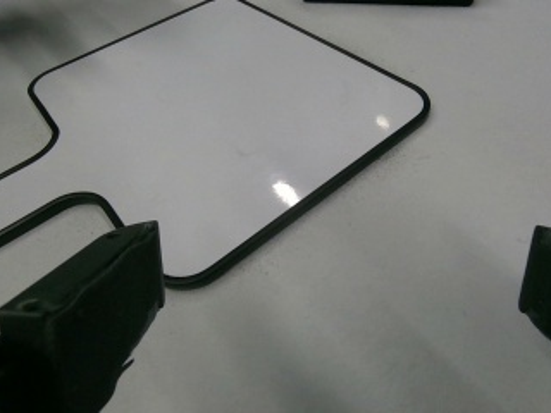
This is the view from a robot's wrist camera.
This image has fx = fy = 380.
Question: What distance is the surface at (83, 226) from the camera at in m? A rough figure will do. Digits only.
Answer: 0.17

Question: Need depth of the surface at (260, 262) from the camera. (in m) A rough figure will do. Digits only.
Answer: 0.15

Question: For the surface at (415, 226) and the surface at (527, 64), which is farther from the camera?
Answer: surface at (527, 64)

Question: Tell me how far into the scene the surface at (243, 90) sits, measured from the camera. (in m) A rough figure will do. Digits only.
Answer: 0.22

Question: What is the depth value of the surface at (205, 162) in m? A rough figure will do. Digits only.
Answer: 0.18

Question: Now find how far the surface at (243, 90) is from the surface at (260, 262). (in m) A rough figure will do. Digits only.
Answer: 0.11

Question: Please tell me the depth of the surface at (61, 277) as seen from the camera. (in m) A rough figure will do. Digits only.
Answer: 0.07

